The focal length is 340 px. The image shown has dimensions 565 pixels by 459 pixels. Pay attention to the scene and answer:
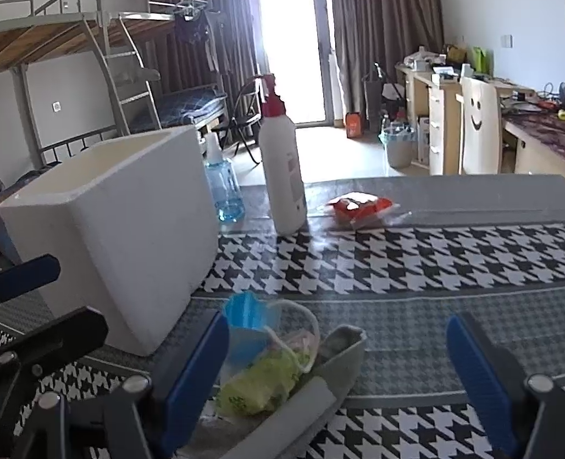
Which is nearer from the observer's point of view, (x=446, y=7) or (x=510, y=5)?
(x=510, y=5)

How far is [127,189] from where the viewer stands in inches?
9.95

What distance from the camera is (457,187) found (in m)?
0.472

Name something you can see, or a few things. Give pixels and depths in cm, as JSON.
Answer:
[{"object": "blue sanitiser bottle", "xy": [221, 186], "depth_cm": 46.4}]

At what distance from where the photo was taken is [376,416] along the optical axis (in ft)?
0.658

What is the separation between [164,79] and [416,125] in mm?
3082

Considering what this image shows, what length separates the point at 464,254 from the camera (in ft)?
1.084

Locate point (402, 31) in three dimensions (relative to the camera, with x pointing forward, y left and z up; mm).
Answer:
(3028, -1223, 2170)

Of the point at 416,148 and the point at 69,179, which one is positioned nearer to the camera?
the point at 69,179

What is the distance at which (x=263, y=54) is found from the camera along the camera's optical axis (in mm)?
3561

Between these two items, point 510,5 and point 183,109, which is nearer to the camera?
point 510,5

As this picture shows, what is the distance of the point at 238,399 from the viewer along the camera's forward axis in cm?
19.2

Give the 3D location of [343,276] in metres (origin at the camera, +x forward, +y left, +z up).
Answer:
(0.342, -0.062, -0.048)

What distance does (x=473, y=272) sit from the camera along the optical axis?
302 mm

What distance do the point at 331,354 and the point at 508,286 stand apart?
19.1 cm

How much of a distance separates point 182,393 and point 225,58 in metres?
3.948

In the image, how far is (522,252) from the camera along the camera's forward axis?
12.22 inches

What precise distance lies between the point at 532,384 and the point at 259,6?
420.1 centimetres
